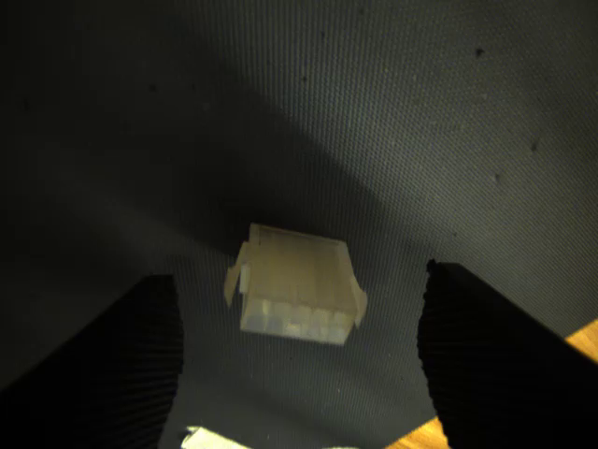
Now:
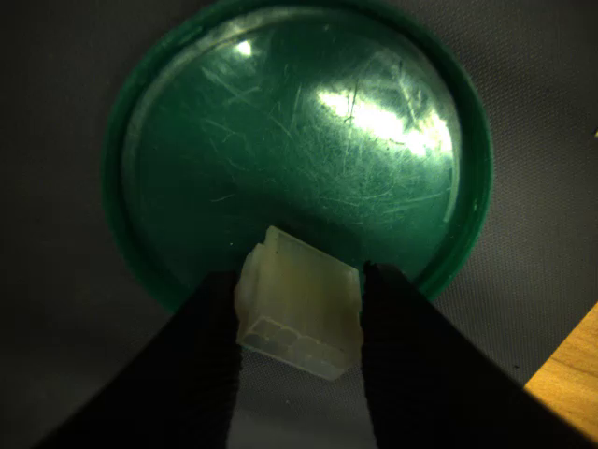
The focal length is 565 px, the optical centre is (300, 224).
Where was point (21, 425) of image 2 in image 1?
out of view
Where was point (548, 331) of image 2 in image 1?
out of view
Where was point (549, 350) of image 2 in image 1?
out of view
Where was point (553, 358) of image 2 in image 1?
out of view
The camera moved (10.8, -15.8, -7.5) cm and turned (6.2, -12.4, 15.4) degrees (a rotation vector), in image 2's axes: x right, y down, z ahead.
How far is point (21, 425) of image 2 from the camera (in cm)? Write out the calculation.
Match in image 1: out of view, so can't triangulate
Estimated depth ≈ 20.2 cm
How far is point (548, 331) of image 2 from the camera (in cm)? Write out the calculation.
Match in image 1: out of view, so can't triangulate
Estimated depth ≈ 19.0 cm
